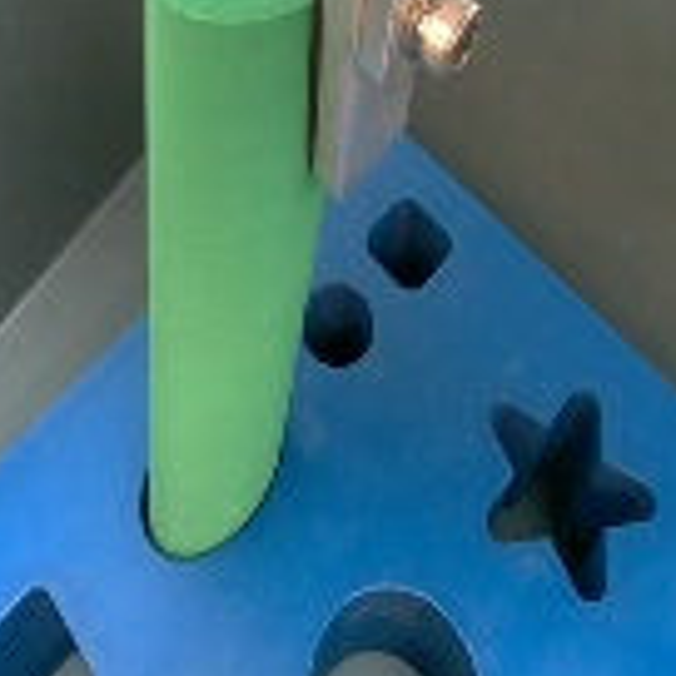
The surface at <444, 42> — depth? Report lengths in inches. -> The camera is 4.4 in from the surface at <444, 42>.
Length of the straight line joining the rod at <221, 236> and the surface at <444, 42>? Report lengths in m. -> That's roughly 0.048 m.
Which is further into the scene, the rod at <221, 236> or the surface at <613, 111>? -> The surface at <613, 111>, it's more distant.
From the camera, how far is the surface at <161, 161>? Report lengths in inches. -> 5.1 in.
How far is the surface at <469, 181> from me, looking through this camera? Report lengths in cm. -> That's 29.8 cm.
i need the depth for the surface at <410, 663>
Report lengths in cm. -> 24.8 cm from the camera.
